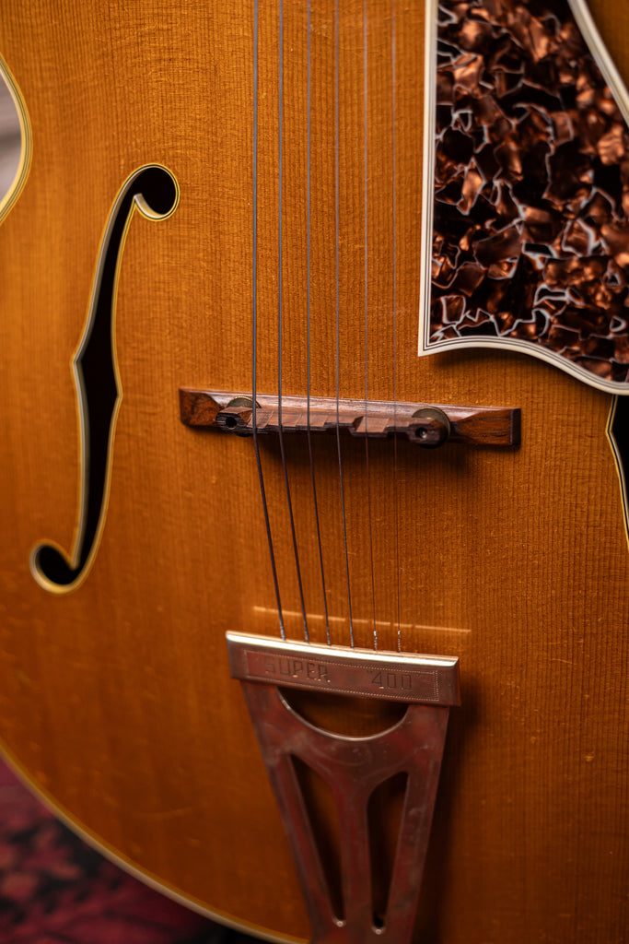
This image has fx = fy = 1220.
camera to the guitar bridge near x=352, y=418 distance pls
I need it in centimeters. Roughly 49.5 cm.
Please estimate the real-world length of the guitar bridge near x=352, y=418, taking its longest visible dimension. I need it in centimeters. I'd put the guitar bridge near x=352, y=418 at 13.9 cm.
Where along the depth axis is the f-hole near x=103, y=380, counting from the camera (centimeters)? The camera is 55.3 cm from the f-hole near x=103, y=380.
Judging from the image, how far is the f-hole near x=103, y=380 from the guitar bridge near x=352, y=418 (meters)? Estimated: 0.127 m.
